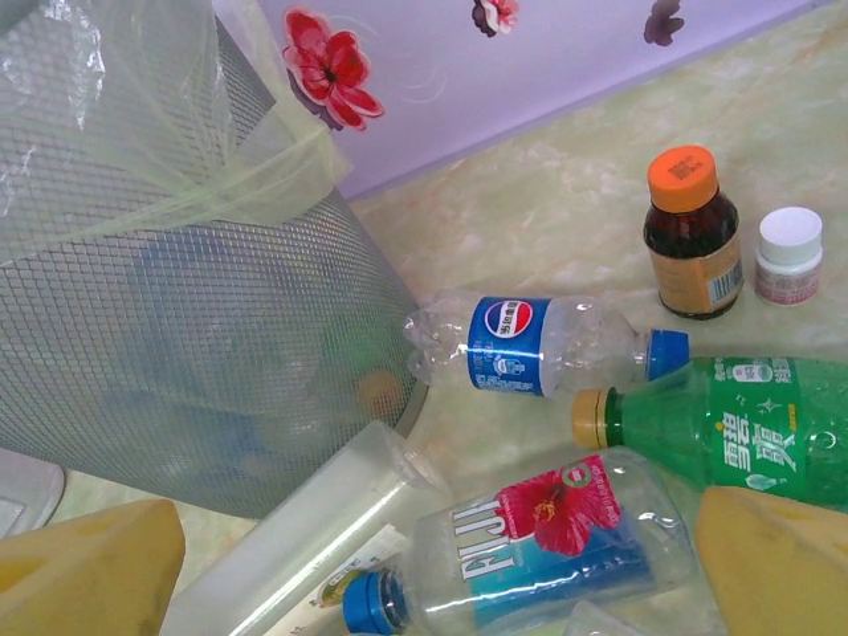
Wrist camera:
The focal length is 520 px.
Determine which of the small white-capped jar at <791, 256> and the Pepsi bottle at <530, 347> is farther from the gripper's fingertips and name it. Answer: the small white-capped jar
Judging by the photo, is the Pepsi bottle at <530, 347> more to the left or more to the right than the green bottle at <742, 429>? Answer: left
What's the sideways direction that gets the gripper clear of the frosted tube at <306, 531>? Answer: right
gripper needs to avoid the orange cap at <684, 183> — move left or right? Answer: left
When the frosted tube at <306, 531> is moved to the Pepsi bottle at <530, 347>, is the motion up or down in the image? Answer: up
